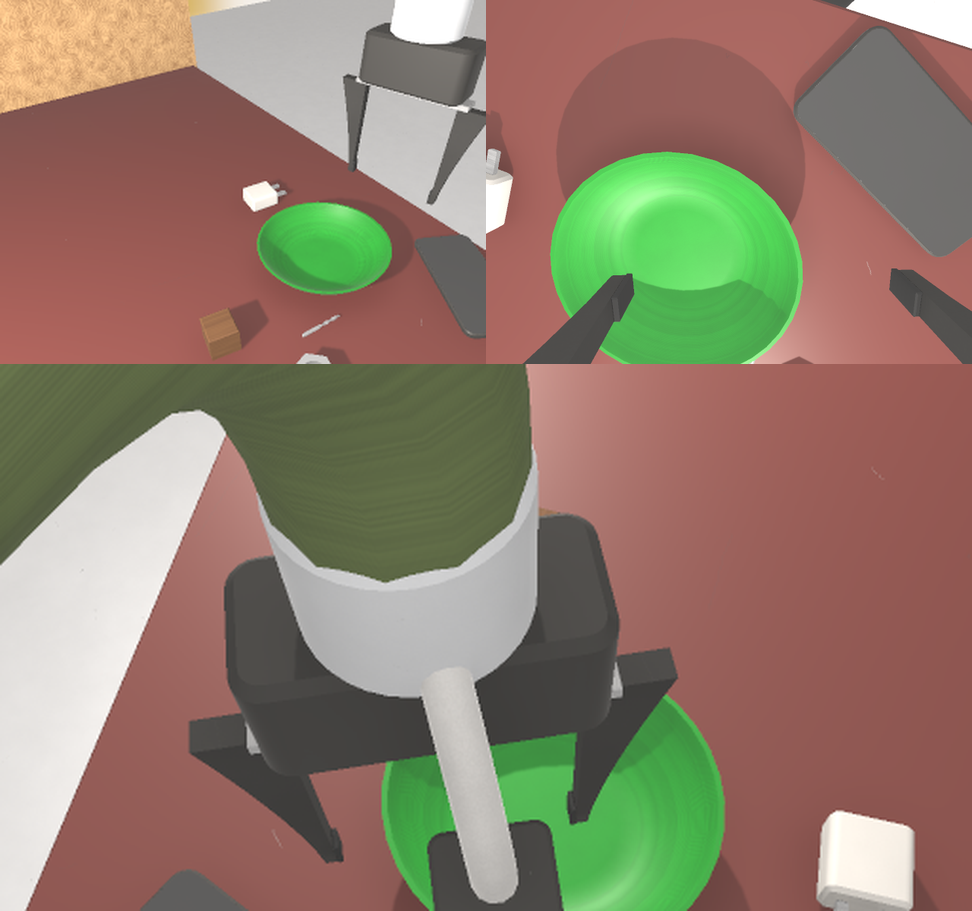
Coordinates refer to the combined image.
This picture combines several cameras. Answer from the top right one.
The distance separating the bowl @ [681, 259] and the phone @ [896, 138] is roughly 18.1 cm.
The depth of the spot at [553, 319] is 27.7 cm.
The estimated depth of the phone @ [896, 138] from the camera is 20.9 cm.
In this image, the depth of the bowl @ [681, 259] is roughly 24.9 cm.
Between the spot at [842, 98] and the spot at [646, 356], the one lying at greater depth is the spot at [646, 356].
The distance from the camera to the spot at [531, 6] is 21.0 cm.
